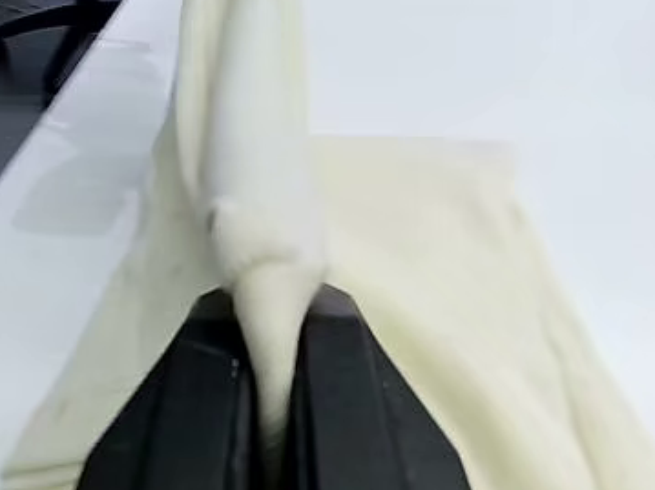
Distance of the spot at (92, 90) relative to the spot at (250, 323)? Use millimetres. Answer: Roughly 312 millimetres.
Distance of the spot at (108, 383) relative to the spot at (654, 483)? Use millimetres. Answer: Roughly 176 millimetres.
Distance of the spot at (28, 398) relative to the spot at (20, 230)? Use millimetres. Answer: Roughly 90 millimetres.
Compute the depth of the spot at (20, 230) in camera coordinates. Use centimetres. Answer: Approximately 24.0 centimetres.
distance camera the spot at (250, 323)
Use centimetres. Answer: Somewhere near 6.8 centimetres.
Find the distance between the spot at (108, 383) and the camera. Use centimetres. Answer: Close to 17.7 centimetres.
